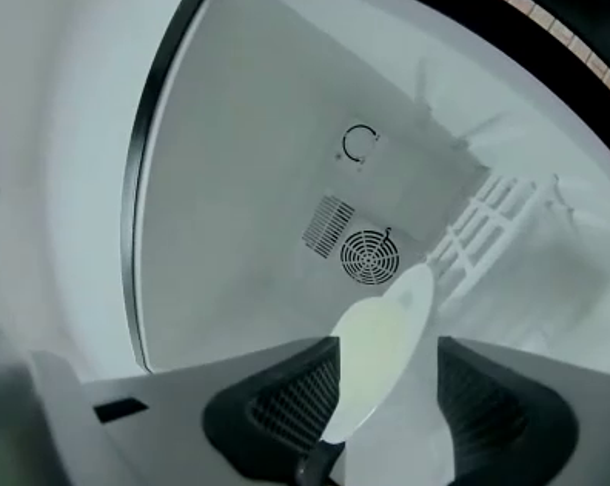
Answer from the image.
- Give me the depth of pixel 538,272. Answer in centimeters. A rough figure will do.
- Its depth is about 21 centimeters.
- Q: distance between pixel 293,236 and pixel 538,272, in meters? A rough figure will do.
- Roughly 0.35 meters.
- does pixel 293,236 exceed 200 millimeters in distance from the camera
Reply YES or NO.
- YES
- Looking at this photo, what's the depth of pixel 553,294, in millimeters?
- I'd estimate 191 millimeters.
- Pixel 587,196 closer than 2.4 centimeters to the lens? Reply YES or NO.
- NO
